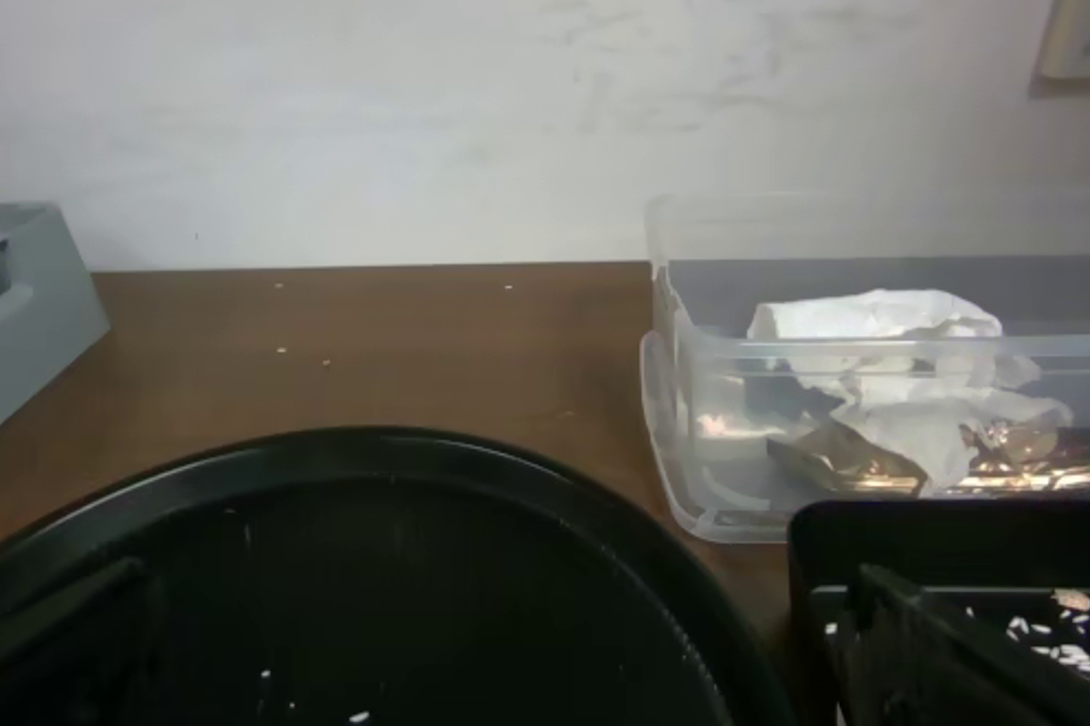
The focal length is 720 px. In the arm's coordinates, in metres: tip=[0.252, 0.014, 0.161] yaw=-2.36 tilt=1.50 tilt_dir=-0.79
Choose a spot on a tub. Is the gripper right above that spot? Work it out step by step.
Tub: at (724, 386)
Going straight down, the gripper lands: below the picture
Error right in the picture ≈ 0.086 m
Error up in the picture ≈ 0.178 m
Picture right, in the arm's axes = (cos(yaw), sin(yaw)) = (cos(-2.36), sin(-2.36)) = (-0.710, -0.704)
Picture up, in the arm's axes = (-sin(yaw), cos(yaw)) = (0.704, -0.710)
Move = error right × picture right + error up × picture up = 0.086 × (-0.710, -0.704) + 0.178 × (0.704, -0.710) = (0.064, -0.187) m
Target = tip + move = (0.252, 0.014) + (0.064, -0.187) = (0.316, -0.173) m
Distance to move = √(0.064² + (-0.187)²) = 0.198 m
Lined up (within 0.02 m)? 0.198 ≥ 0.02, so no
